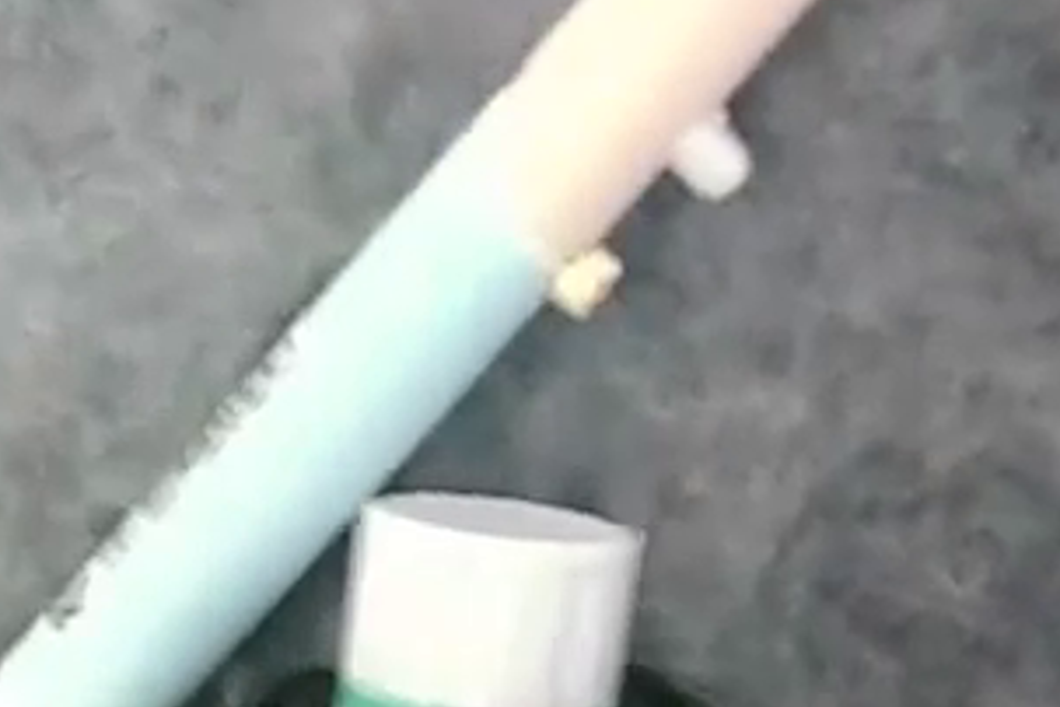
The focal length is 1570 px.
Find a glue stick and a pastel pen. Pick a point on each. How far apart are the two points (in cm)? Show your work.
Glue stick: pixel (484, 642), depth ≈ 10.8 cm
Pastel pen: pixel (617, 103), depth ≈ 11.1 cm
Offset in the image plane ≈ 3.9 cm
Depth offset = 11.1 - 10.8 = 0.3 cm
Total distance = sqrt(offset in the image plane^2 + depth offset^2) = sqrt(3.9^2 + 0.3^2) = 3.9 cm
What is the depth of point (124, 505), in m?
0.12
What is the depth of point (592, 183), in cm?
11.2
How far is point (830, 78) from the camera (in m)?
0.12
